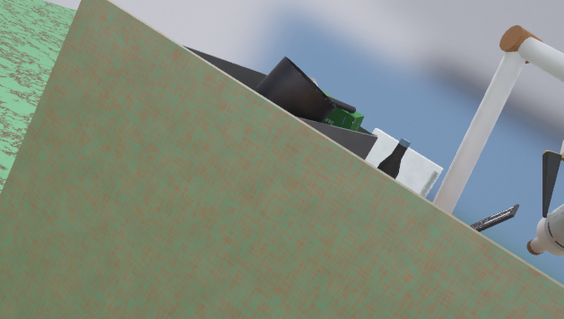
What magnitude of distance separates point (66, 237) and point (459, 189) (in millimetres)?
883

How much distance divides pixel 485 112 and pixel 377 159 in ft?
5.264

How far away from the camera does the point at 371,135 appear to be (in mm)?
1628

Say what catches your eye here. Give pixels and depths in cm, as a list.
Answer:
- pot (299, 93): 128.7 cm

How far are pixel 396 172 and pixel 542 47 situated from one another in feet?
1.633

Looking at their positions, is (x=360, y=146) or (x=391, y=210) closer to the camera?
(x=391, y=210)

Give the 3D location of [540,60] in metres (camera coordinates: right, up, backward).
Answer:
(0.541, 0.207, -1.045)

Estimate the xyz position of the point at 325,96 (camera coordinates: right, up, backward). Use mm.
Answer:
(125, 183, -1454)

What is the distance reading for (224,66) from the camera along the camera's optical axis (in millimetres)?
1533

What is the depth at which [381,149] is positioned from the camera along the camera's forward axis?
2.720m

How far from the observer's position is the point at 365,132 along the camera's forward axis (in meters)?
1.690

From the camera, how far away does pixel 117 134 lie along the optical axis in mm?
1055

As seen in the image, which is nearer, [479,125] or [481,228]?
[479,125]

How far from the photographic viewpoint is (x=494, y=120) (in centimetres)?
113.1

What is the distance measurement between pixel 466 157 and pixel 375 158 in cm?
160.6

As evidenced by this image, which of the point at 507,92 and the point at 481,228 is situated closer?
the point at 507,92

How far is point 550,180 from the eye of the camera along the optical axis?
34.01 inches

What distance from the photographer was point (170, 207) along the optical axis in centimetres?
100.3
